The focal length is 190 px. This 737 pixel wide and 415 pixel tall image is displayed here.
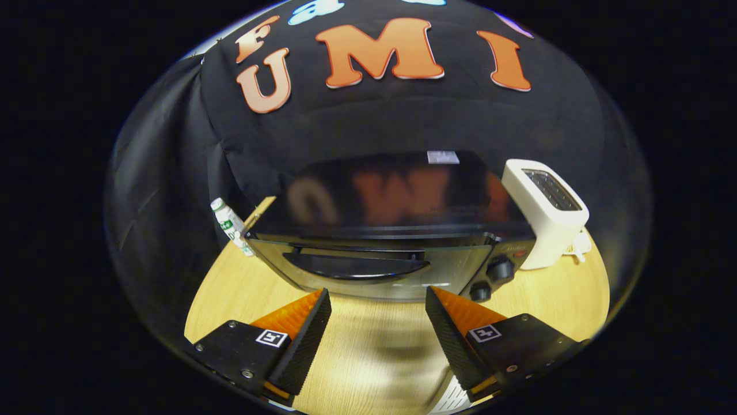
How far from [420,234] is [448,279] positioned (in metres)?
0.083

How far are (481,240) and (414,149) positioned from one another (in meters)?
0.501

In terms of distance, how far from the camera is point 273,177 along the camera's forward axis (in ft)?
2.458

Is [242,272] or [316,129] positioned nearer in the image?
[242,272]

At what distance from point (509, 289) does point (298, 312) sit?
1.048 ft

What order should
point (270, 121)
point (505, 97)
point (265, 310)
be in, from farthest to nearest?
1. point (270, 121)
2. point (505, 97)
3. point (265, 310)

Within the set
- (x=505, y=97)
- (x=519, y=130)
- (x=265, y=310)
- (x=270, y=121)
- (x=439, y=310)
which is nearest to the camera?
(x=439, y=310)

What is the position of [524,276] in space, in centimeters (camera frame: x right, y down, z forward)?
(27.4, 13.0, 24.6)

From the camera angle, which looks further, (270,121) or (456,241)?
(270,121)

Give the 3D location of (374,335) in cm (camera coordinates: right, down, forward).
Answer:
(0.0, 20.0, 22.0)

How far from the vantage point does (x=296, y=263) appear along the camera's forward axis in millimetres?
156

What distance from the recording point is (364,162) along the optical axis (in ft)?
0.888

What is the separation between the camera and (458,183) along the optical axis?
188mm

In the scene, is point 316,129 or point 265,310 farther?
point 316,129

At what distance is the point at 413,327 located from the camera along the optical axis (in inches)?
8.67

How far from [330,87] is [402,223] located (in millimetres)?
558

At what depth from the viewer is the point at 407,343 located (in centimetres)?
20.1

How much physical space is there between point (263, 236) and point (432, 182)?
0.196 m

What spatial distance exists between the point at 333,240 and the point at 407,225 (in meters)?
0.064

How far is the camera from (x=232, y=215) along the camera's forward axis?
331 mm

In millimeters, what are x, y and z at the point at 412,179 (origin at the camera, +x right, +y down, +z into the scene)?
(43, -46, 208)

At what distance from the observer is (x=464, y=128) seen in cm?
46.8

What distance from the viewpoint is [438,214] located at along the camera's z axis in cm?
15.5
